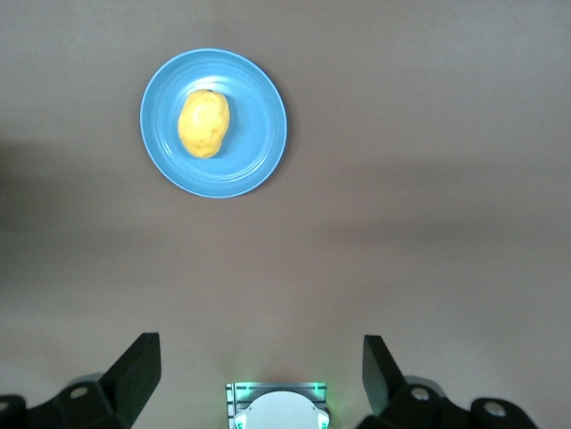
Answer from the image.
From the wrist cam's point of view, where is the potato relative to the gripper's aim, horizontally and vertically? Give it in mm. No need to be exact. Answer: 93 millimeters left; 143 millimeters up
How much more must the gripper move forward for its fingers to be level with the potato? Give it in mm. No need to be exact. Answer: Roughly 298 millimeters
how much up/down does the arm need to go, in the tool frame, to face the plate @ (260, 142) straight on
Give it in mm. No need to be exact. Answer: 125 millimeters up
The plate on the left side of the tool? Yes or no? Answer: Yes
